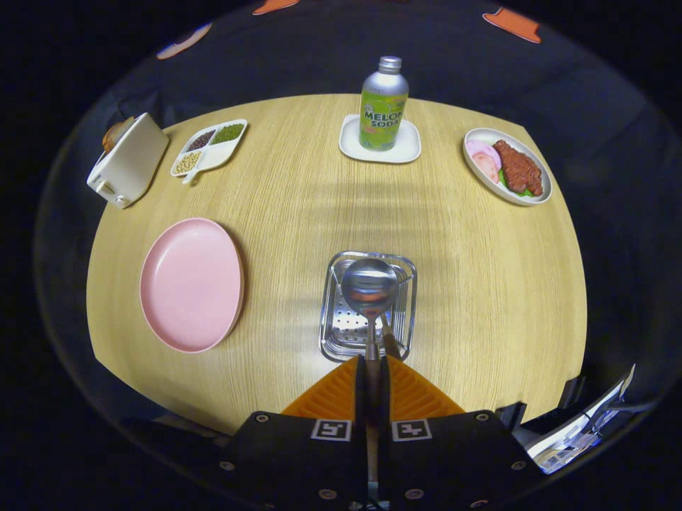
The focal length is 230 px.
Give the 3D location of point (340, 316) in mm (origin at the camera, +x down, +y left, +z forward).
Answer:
(82, 2, 267)

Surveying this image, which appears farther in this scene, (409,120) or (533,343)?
(409,120)

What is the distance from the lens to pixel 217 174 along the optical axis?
354 mm

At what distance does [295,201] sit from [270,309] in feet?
0.568

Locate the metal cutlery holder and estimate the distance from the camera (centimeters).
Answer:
(337,333), 26.2 centimeters

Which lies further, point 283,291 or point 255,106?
point 255,106

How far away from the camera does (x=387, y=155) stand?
0.334 metres

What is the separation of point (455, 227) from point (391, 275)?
199 millimetres

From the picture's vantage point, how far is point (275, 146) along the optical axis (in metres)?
0.364

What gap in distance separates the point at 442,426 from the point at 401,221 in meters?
0.283

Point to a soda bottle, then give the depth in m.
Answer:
[383,106], 0.235 m

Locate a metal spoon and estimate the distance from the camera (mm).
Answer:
[369, 287], 151 mm

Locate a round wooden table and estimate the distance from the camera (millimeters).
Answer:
[482, 284], 270 millimeters

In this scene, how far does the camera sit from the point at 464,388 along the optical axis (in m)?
0.226

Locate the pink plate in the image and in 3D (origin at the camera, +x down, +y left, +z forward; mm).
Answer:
[191,284], at (44, 223, 290)

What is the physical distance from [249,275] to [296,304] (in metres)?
0.081

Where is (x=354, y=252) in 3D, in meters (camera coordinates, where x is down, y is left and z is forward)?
(-0.005, -0.016, 0.285)

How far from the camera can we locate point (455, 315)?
261mm

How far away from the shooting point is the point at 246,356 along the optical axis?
266 millimetres

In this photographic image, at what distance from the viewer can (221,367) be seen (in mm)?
262

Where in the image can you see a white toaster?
[126,160]

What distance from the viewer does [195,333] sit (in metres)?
0.266

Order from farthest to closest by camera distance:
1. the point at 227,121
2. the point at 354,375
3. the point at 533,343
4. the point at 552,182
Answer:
1. the point at 227,121
2. the point at 552,182
3. the point at 533,343
4. the point at 354,375
